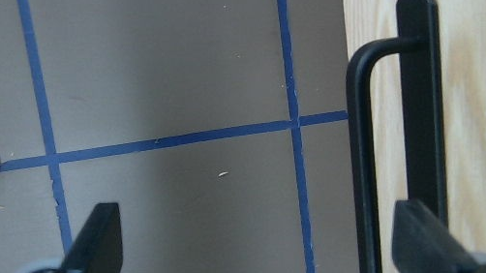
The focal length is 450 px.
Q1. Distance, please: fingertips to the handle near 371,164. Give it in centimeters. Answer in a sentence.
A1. The Euclidean distance from the gripper fingertips to the handle near 371,164 is 6.4 centimeters.

